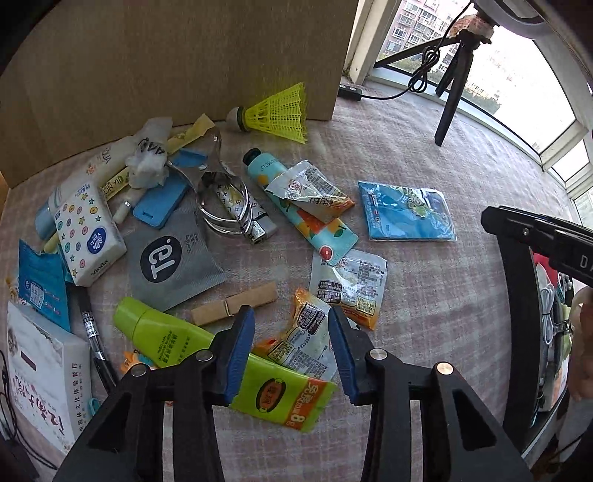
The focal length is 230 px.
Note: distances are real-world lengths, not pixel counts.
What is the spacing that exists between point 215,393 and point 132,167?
167 millimetres

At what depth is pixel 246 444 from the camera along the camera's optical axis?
116mm

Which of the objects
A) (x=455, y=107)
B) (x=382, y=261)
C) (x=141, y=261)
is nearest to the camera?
(x=141, y=261)

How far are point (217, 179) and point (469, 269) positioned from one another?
0.846 feet

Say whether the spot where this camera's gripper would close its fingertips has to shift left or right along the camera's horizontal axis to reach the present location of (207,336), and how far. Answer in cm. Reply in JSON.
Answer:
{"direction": "left", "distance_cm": 5.2}

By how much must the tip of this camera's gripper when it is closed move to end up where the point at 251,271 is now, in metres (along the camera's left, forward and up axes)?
(0.029, 0.028, 0.021)

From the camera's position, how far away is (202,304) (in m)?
0.146

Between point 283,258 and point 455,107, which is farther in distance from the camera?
point 455,107

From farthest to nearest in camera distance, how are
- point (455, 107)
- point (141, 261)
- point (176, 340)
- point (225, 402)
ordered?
point (455, 107)
point (141, 261)
point (176, 340)
point (225, 402)

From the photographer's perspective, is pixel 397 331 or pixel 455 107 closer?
pixel 397 331

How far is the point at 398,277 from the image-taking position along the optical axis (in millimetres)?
173

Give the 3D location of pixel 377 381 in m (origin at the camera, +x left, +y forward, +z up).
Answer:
(-0.029, 0.066, -0.045)

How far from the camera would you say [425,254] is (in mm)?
184

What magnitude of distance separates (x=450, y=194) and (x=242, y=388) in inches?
11.16

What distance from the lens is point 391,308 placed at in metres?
0.163

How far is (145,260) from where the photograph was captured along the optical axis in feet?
0.469

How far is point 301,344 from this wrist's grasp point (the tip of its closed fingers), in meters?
0.026

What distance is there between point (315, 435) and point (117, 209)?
24.6 centimetres

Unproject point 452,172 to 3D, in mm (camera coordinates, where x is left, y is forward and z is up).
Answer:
(-210, 233, 105)

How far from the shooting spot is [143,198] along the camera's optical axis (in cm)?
15.8

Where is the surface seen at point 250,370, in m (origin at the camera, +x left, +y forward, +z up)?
(0.026, 0.125, -0.073)

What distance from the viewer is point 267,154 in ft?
0.558

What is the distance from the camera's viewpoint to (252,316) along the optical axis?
0.376 feet

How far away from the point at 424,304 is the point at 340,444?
0.134 meters

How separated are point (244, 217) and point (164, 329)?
3.71 inches

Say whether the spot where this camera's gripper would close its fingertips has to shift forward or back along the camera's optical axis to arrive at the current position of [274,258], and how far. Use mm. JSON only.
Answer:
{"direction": "forward", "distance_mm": 33}

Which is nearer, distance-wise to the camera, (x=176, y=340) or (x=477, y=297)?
(x=176, y=340)
